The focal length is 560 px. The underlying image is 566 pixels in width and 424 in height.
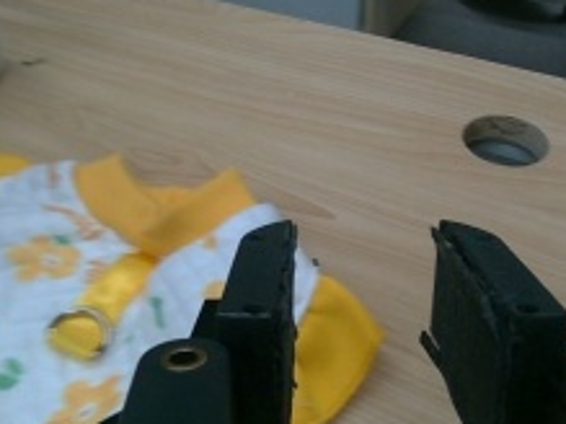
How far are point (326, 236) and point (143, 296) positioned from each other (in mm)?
95

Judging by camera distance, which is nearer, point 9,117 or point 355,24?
point 9,117

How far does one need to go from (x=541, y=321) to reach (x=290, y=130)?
28.1cm

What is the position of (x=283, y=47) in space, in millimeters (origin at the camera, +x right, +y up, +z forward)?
(1, 120, 416)

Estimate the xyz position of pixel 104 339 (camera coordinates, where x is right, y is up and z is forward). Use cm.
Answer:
(-6.9, -5.0, 22.3)

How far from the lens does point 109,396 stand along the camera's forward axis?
0.212 metres

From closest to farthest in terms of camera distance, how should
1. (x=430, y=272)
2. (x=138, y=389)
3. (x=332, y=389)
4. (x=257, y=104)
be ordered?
(x=138, y=389), (x=332, y=389), (x=430, y=272), (x=257, y=104)

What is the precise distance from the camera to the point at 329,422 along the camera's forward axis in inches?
8.15

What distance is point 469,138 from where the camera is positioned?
327 mm

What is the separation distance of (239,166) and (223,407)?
0.266m

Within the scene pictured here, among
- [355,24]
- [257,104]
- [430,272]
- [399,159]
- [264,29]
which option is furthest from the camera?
[355,24]

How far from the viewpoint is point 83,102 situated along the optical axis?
0.377 meters

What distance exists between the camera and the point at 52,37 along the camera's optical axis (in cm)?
44.6

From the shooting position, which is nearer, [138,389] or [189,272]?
[138,389]

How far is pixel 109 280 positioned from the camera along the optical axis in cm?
24.3

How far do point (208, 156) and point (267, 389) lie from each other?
0.263m

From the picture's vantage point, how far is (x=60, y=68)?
0.410 meters

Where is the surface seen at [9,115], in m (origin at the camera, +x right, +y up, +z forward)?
(-0.174, 0.062, 0.370)

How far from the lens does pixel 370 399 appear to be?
0.213m

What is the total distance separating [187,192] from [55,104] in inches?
6.00

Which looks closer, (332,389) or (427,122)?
(332,389)

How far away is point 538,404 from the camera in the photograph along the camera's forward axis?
7.2 centimetres

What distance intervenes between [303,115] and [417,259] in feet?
0.437
